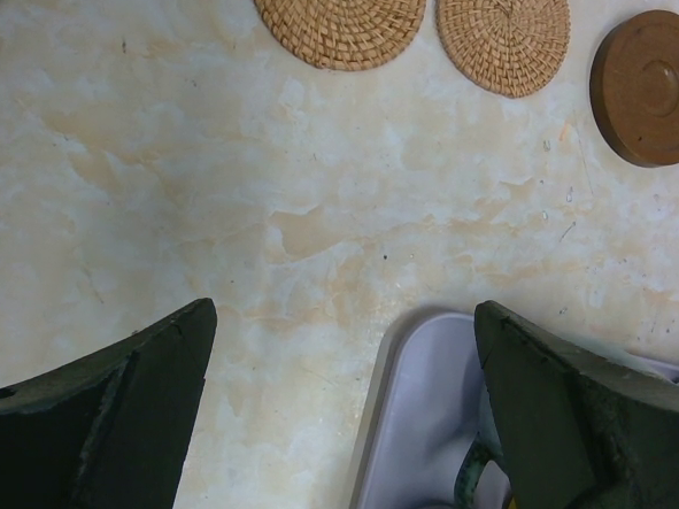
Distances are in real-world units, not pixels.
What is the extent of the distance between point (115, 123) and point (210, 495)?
0.681 feet

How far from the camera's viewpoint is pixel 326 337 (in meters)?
0.264

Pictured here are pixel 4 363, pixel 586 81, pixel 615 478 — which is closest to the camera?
pixel 615 478

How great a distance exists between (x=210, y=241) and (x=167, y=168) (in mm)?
45

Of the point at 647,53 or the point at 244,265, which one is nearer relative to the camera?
the point at 244,265

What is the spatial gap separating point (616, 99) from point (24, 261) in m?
0.373

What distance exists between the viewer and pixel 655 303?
331mm

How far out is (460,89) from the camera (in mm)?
282

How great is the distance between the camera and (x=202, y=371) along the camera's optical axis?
0.138 meters

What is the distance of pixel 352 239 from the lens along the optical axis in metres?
0.266

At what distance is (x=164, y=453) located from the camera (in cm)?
11.0

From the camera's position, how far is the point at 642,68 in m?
0.311

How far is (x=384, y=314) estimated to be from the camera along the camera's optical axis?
0.273 metres

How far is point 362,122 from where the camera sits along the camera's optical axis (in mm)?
266

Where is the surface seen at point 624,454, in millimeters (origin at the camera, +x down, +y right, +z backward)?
(31, 44, -69)

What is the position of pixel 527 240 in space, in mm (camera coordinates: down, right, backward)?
(-9, 126, -299)

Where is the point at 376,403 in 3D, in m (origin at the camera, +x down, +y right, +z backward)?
(0.091, 0.022, -0.273)

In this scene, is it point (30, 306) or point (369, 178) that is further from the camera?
point (369, 178)

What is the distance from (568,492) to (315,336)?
7.28 inches

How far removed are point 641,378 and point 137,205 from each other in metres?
0.227

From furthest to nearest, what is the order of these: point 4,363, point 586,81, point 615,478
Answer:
1. point 586,81
2. point 4,363
3. point 615,478

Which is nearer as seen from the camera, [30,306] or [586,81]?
[30,306]

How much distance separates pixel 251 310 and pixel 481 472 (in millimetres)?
177
